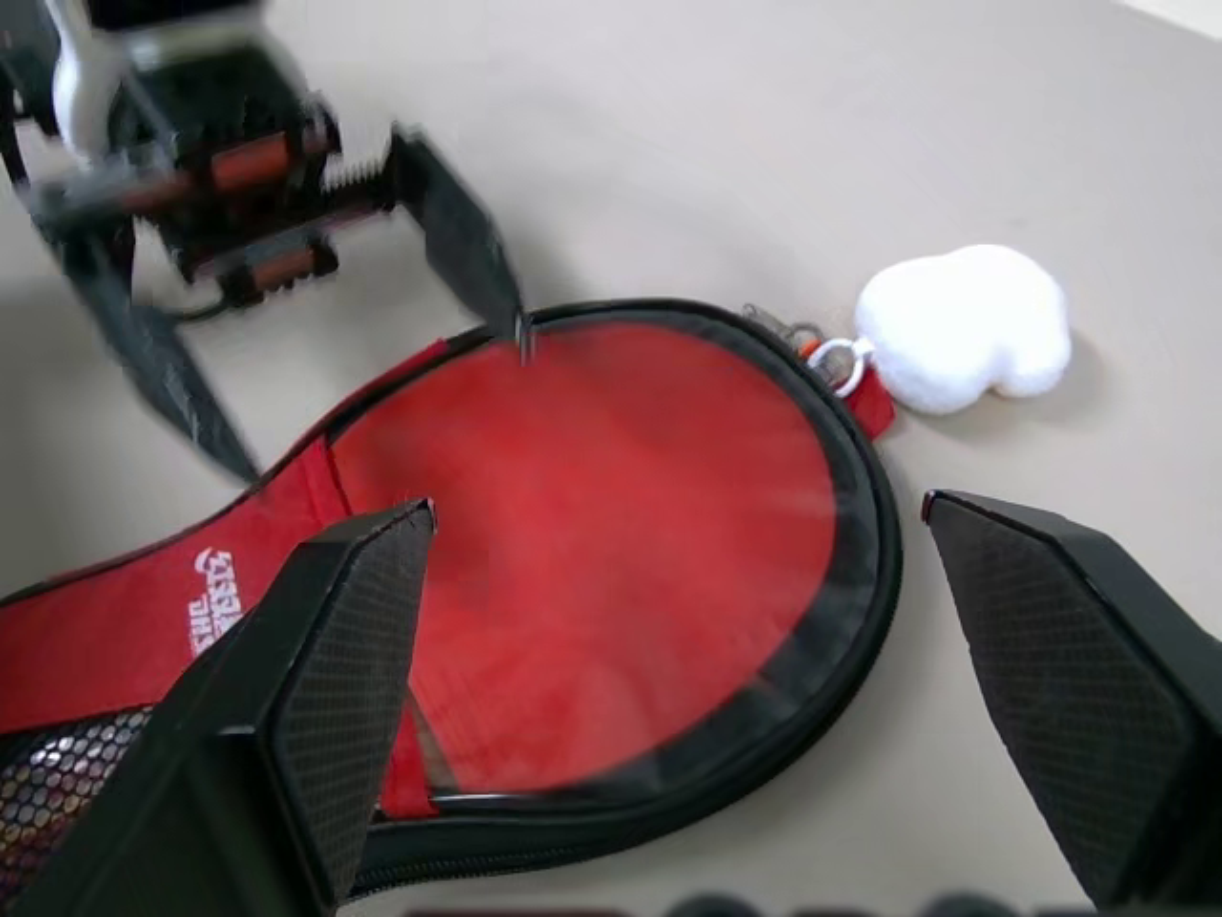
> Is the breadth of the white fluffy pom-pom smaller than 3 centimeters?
No
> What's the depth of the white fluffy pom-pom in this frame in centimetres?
24.3 centimeters
